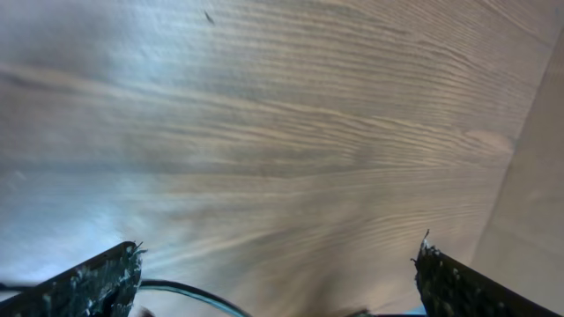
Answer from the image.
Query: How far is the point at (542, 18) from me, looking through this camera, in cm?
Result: 56.5cm.
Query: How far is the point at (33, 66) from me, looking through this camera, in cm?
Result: 20.7cm.
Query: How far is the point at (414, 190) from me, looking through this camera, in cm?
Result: 51.6cm.
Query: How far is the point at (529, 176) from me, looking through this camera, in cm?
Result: 66.4cm.
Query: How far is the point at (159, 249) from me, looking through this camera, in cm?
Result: 30.0cm.
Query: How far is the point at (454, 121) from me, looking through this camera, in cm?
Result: 51.4cm.
